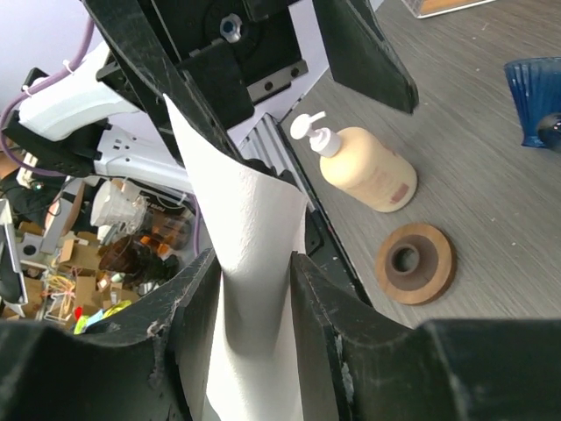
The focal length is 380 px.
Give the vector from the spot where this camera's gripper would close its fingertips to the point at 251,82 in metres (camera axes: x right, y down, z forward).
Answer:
(-0.008, -0.098, 0.090)

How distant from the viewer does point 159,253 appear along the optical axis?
1.027m

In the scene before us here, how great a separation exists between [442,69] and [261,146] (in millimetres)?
409

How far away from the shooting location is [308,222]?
24.78 inches

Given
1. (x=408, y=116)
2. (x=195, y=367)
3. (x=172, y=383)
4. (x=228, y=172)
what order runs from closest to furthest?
(x=172, y=383), (x=195, y=367), (x=228, y=172), (x=408, y=116)

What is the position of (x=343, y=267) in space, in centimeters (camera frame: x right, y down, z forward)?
(8.9, 8.3, 55.2)

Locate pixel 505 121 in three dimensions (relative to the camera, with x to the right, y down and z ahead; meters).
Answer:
(0.261, -0.103, 0.451)

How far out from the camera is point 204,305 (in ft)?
0.343

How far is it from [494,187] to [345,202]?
0.214 meters

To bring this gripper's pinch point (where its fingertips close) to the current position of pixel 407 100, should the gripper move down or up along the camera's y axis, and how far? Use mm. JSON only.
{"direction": "up", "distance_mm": 71}

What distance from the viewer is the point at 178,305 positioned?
8.5 cm

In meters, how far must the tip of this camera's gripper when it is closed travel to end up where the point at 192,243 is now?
0.822

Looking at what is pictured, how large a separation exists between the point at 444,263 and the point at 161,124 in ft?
1.143

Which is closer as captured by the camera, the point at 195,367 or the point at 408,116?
the point at 195,367

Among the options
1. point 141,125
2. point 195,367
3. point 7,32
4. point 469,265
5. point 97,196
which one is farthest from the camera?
point 97,196

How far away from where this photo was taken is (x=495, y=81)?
0.478 meters

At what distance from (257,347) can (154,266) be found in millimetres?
824

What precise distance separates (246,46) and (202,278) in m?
0.170

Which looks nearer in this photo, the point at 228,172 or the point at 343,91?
the point at 228,172

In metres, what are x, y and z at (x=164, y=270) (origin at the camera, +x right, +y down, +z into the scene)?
(-0.288, 0.149, 0.923)

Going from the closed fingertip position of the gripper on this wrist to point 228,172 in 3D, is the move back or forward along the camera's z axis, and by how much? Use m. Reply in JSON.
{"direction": "back", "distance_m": 0.032}

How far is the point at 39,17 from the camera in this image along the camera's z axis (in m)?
0.619

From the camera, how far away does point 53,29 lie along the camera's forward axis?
63.7 centimetres

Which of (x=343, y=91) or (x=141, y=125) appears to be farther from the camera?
(x=141, y=125)

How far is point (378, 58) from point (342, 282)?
0.398m

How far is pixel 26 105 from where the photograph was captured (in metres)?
0.424

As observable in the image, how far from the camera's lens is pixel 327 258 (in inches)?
22.90
